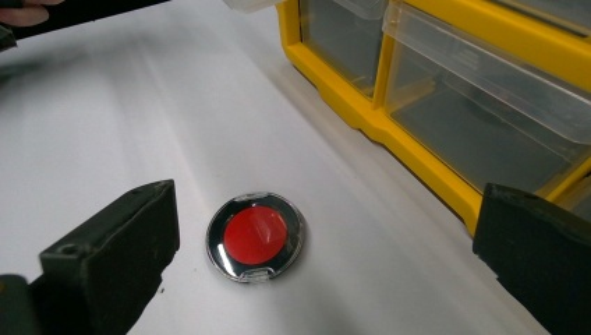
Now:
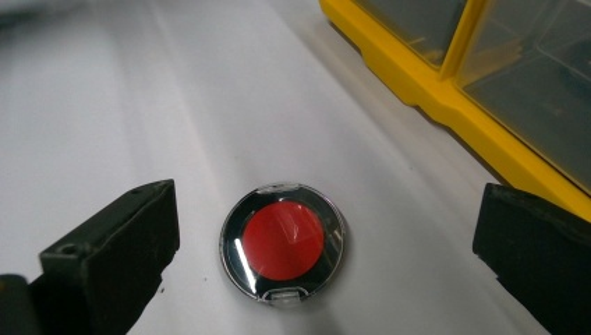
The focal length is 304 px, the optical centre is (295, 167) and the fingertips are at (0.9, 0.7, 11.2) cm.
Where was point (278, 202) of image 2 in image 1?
[252, 207]
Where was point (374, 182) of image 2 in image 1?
[328, 189]
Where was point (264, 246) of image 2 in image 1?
[240, 239]
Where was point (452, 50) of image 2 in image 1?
[379, 86]
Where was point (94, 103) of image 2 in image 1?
[96, 138]
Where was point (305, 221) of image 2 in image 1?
[272, 220]
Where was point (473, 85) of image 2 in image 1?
[397, 112]
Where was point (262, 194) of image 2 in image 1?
[239, 201]
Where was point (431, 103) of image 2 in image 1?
[368, 127]
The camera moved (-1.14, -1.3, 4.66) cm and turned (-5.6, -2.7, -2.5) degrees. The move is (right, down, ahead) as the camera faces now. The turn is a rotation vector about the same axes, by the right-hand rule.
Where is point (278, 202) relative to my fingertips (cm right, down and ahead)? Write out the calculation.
Match in image 1: (252, 207)
Lens distortion: small
Without the rotation = (252, 207) rotated by (5.6, 2.7, 2.5) degrees = (266, 175)
Parallax in y = 175 - 202 = -27 px
Pixels from centre = 175 - 167 = 8 px
Depth = (focal length * move down - pixels from centre * move ahead) / parallax = (304 * (-1.3) - 8 * 4.66) / (-27) = (-395.2 - 37.28) / (-27) = -432.48 / (-27) = 16.0 cm
Right of the camera = (x - centre x) * depth / focal length = (278 - 295) * 16.0 / 304 = -0.9 cm
Down from the camera = (y - centre y) * depth / focal length = (202 - 167) * 16.0 / 304 = 1.8 cm
Offset = (right, down, depth) - fingertips = (-0.9, 1.8, 16.0) - (0.9, 0.7, 11.2) = (-1.8, 1.1, 4.8) cm
Would closing now pinch that exact spot? no
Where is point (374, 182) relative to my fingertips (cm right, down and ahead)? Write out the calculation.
Match in image 1: (328, 189)
Lens distortion: small
Without the rotation = (328, 189) rotated by (5.6, 2.7, 2.5) degrees = (342, 161)
Parallax in x = 342 - 374 = -32 px
Pixels from centre = 342 - 295 = 47 px
Depth = (focal length * move right - pixels from centre * move ahead) / parallax = (304 * (-1.14) - 47 * 4.66) / (-32) = (-346.56 - 219.02) / (-32) = -565.58 / (-32) = 17.7 cm
Right of the camera = (x - centre x) * depth / focal length = (374 - 295) * 17.7 / 304 = 4.6 cm
Down from the camera = (y - centre y) * depth / focal length = (182 - 167) * 17.7 / 304 = 0.9 cm
Offset = (right, down, depth) - fingertips = (4.6, 0.9, 17.7) - (0.9, 0.7, 11.2) = (3.7, 0.2, 6.5) cm
Would closing now pinch that exact spot? no
